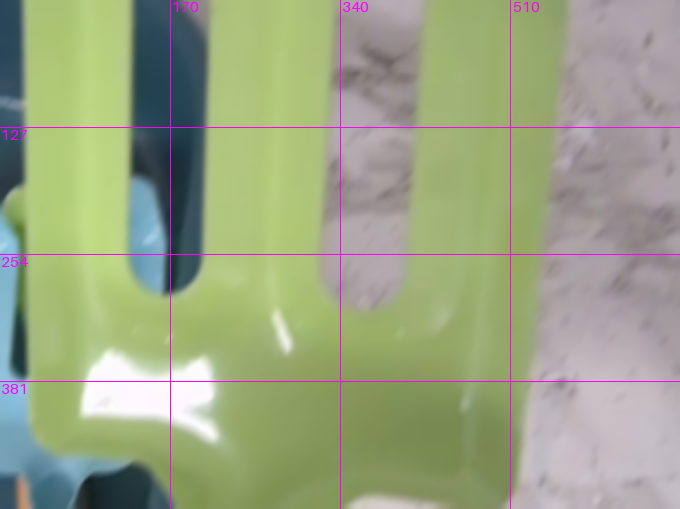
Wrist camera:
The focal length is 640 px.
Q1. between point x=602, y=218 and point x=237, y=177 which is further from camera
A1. point x=602, y=218

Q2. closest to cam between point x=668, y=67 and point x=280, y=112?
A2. point x=280, y=112

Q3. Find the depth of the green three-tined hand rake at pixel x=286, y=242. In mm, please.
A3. 83

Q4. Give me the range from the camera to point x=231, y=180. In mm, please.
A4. 82

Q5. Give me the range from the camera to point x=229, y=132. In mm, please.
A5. 82

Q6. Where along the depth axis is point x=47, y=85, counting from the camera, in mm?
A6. 77

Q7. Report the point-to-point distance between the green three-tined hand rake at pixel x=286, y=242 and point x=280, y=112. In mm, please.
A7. 15

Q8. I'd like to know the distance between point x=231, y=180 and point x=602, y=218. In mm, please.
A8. 219

